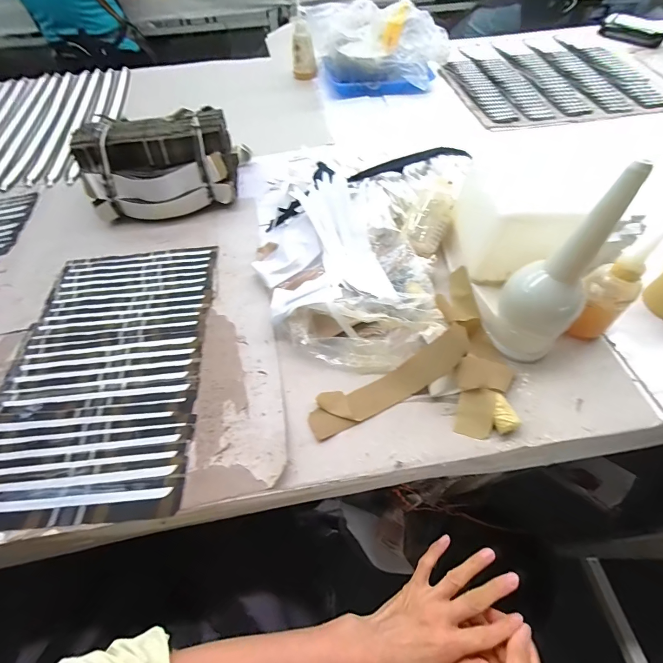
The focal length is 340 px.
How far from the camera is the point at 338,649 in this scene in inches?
12.91

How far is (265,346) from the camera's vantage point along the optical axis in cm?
49.2

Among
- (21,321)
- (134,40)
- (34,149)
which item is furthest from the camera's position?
(134,40)

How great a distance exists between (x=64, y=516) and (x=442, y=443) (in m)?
0.419

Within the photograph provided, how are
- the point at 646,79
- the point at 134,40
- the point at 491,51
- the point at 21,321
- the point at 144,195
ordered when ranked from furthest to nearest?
the point at 134,40 > the point at 491,51 > the point at 646,79 > the point at 144,195 > the point at 21,321

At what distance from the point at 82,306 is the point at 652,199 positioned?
1.058 metres

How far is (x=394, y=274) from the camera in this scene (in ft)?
1.749

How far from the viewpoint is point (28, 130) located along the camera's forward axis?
0.859 meters

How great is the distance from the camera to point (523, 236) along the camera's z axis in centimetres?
39.5

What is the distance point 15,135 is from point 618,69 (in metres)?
1.585

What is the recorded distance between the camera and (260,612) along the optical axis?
17.50 inches

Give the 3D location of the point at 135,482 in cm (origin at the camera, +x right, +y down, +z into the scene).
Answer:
(-21.8, 16.9, 38.4)

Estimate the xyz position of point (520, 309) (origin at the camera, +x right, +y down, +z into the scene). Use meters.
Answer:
(0.233, -0.027, 0.423)

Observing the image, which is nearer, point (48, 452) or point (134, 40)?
point (48, 452)

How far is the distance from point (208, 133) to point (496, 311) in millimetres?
578

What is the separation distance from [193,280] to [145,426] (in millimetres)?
251

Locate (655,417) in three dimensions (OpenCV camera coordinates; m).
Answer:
(0.390, 0.104, 0.414)

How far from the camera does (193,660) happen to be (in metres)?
0.301

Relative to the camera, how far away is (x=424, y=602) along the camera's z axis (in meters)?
0.361

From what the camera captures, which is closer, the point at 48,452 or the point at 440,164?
the point at 48,452

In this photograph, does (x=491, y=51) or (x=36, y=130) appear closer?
(x=36, y=130)

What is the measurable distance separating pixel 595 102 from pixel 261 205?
0.893m

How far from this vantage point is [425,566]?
0.388 metres
